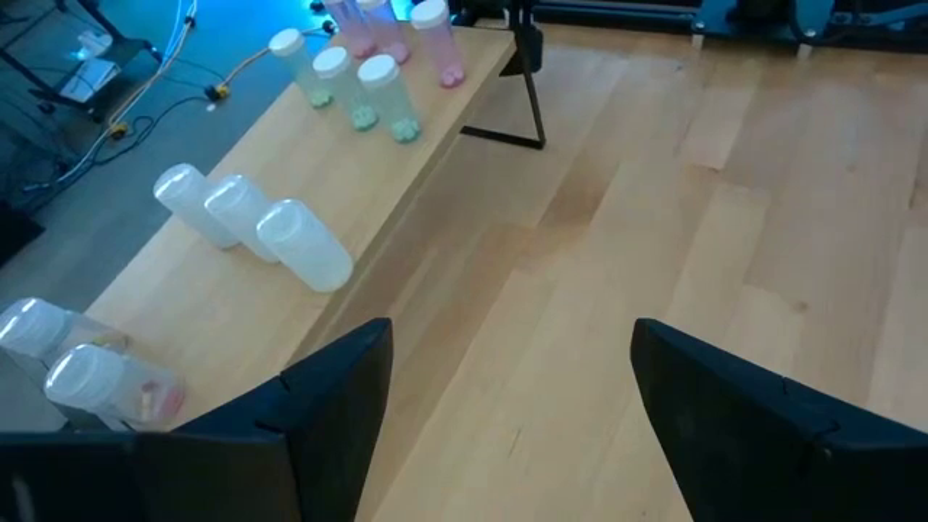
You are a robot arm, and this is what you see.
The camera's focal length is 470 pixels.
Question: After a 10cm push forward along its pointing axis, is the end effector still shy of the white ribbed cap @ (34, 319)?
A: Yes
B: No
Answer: A

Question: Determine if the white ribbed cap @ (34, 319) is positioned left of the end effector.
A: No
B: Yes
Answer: B

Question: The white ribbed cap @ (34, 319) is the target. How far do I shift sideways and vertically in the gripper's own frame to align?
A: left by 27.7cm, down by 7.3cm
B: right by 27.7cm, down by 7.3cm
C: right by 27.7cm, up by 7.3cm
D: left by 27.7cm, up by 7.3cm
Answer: A

